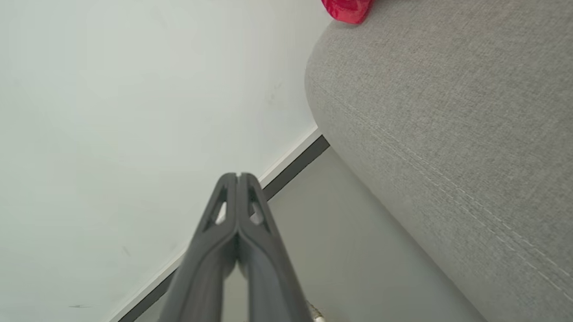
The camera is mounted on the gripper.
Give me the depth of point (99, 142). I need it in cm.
around 64.2 cm
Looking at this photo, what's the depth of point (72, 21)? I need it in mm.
around 519 mm
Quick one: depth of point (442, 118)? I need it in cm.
around 23.4 cm
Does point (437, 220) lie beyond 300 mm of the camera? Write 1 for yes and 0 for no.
0
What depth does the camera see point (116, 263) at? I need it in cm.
around 82.5 cm
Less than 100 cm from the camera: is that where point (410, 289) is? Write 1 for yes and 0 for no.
1
